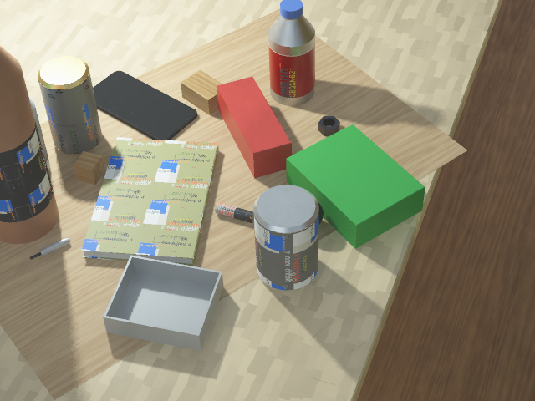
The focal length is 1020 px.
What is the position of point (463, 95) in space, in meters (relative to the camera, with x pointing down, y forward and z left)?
(-0.147, 1.438, -0.275)

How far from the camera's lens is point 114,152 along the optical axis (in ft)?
4.452

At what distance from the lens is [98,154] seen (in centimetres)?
133.5

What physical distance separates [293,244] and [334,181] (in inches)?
6.04

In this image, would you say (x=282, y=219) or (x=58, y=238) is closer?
(x=282, y=219)

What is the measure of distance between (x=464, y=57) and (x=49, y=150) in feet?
1.999

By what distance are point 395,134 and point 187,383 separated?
47.2cm

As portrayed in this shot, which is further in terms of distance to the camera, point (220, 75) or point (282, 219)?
point (220, 75)

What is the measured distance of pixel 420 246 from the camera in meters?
2.079

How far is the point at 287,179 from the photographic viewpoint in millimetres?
1322

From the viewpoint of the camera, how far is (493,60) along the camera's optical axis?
2478 millimetres

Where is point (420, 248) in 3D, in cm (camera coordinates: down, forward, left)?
(9.7, 207.4, -31.0)

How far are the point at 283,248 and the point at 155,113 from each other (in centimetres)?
36.5

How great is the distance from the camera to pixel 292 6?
1.343 metres

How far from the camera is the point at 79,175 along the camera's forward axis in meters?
1.334

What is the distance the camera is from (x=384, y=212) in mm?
1237

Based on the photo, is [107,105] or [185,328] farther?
[107,105]
